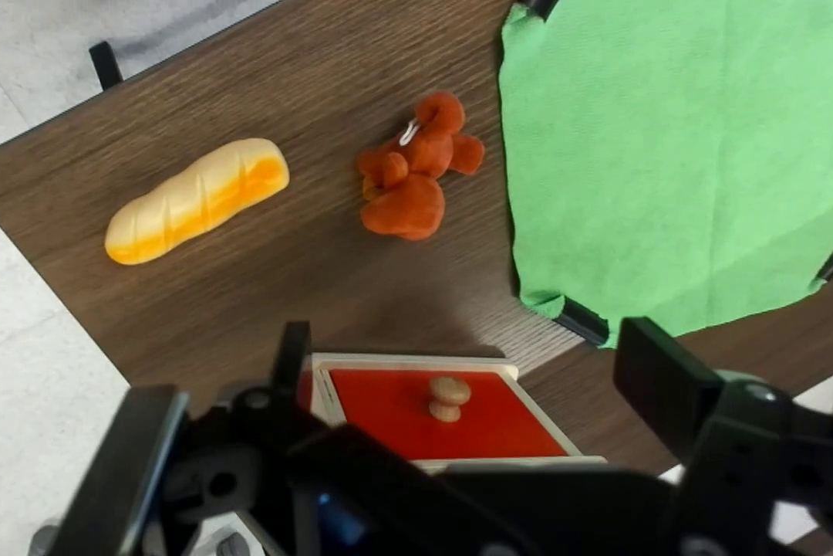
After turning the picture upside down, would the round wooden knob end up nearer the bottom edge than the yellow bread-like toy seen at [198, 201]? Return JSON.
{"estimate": "no"}
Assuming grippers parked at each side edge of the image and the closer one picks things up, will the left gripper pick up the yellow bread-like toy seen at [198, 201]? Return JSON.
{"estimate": "yes"}
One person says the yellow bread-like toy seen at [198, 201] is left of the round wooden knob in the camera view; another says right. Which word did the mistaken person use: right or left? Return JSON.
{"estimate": "right"}
